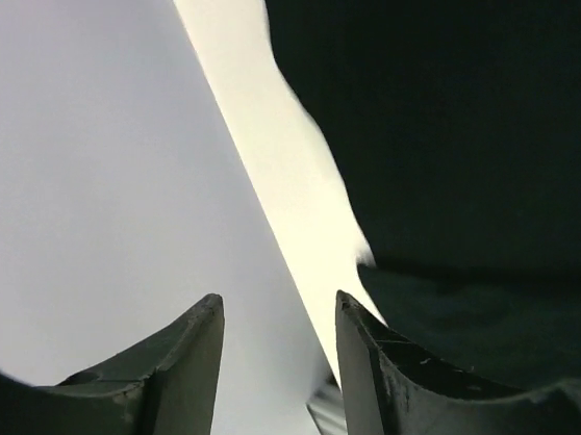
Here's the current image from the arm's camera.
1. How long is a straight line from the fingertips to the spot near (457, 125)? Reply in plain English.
The gap between the jaw tips and the spot near (457, 125) is about 3.5 in.
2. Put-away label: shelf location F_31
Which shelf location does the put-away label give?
The label gives shelf location F_31.
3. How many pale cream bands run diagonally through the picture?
Just one
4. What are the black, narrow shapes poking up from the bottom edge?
They look like the fingers of a gripper.
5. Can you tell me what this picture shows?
It is a blurry close-up of a pale grey surface, a cream diagonal band and a large dark area, with black gripper fingers at the bottom.
